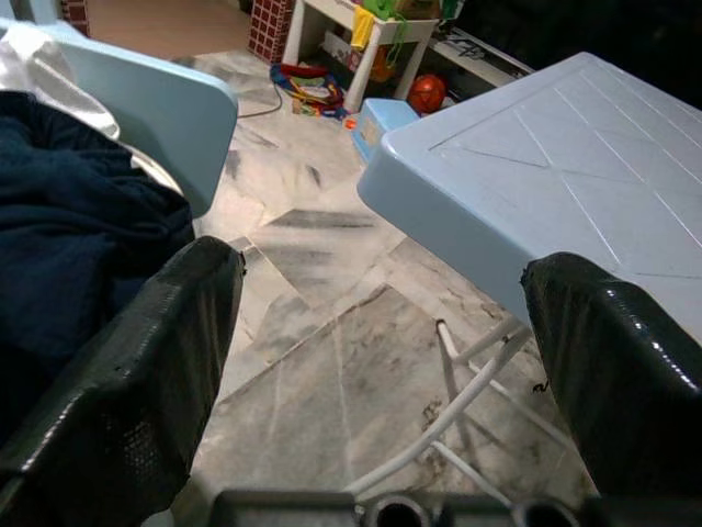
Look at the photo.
**Question:** As seen in the photo, which lies farther from the camera: the spot at column 216, row 489 or the spot at column 327, row 423?
**Answer:** The spot at column 327, row 423

**Question:** Is the spot at column 475, row 491 or is the spot at column 451, row 359 the farther one from the camera?
**Answer:** The spot at column 451, row 359

**Question:** Can you tell me whether the spot at column 416, row 209 or the spot at column 344, row 477 is closer to the camera?
**Answer:** The spot at column 416, row 209

**Question:** So how far is the spot at column 475, row 491 from the spot at column 416, row 209?
**Answer:** 84.5 cm

**Question:** depth from camera for the spot at column 643, row 230
**Answer:** 28.7 cm

**Question:** how far is it the spot at column 327, row 423 to the spot at column 216, row 489
**Answer:** 24.2 cm

